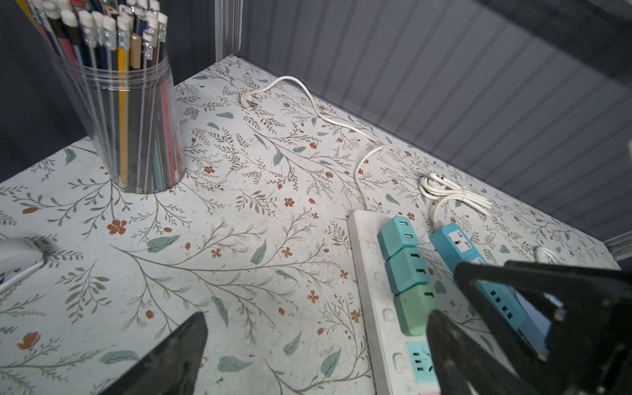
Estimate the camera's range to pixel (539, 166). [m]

Around 0.571 meters.

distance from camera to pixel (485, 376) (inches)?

Around 2.4 inches.

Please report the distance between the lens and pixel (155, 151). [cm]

Maybe 25.5 centimeters.

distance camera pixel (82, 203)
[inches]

9.9 inches from the camera.

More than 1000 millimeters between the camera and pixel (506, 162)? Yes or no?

No.

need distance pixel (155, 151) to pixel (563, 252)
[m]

Close to 0.827 meters.

